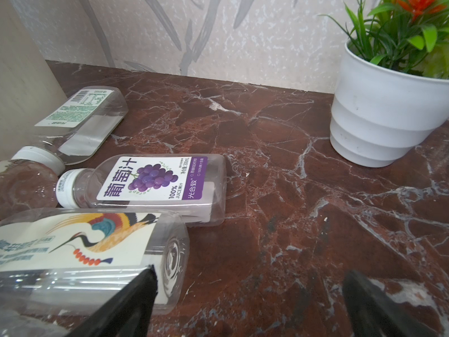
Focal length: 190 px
Q: Along the image's horizontal, which way should someone push the crane-labelled bottle at x=72, y=245 to move it toward the grape-juice bottle at x=159, y=180, right or left?
A: right
Q: Going to the grape-juice bottle at x=159, y=180 after the crane-labelled bottle at x=72, y=245, would the gripper head left or right?
A: right
Q: If each half of the frame held a separate inventory, which half's inventory, left or right, would be missing the white flower pot at x=393, y=116?
A: left
